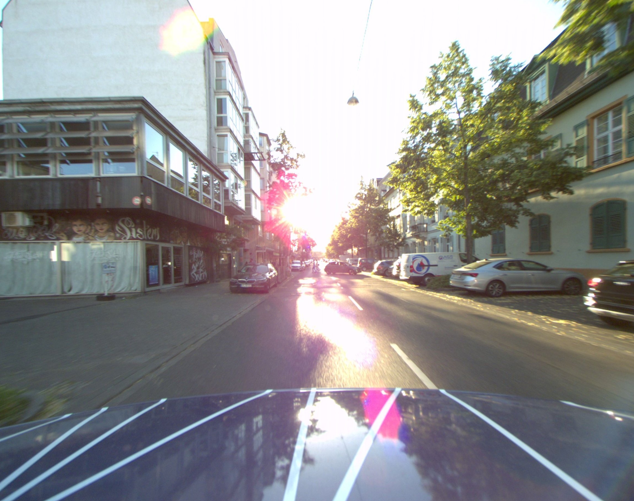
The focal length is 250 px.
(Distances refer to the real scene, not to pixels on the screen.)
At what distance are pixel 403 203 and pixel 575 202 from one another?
784 cm

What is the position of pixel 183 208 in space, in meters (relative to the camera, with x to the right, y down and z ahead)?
(-6.24, -1.92, 11.74)

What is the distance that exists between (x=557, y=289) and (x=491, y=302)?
8.35 ft

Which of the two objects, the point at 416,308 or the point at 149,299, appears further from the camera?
the point at 149,299

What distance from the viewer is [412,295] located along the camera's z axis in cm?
1185

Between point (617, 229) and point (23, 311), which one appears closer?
point (23, 311)

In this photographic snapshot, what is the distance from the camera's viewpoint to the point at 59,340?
203 inches

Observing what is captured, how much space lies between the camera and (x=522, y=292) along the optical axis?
9332 mm

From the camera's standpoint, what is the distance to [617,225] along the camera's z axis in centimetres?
1055

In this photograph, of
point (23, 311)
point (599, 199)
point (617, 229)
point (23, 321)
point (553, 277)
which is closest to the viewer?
point (23, 321)

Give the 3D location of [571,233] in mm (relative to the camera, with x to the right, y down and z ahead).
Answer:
(12375, -772, 12348)

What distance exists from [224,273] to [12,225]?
11987 mm

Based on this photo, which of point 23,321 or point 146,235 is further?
point 146,235

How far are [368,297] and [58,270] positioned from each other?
12.8 m

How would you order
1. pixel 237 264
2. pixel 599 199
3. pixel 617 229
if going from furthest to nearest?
pixel 237 264 > pixel 599 199 > pixel 617 229

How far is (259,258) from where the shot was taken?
33.1 m

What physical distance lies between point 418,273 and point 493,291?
4694mm

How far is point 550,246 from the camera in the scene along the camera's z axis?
44.2 ft

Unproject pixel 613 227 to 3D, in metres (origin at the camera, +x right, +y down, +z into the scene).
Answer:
(12.52, -0.93, 10.79)

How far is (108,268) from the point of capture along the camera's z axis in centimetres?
924

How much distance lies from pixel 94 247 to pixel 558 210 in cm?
2181

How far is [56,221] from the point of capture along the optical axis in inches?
392

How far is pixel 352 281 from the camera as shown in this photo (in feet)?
61.1
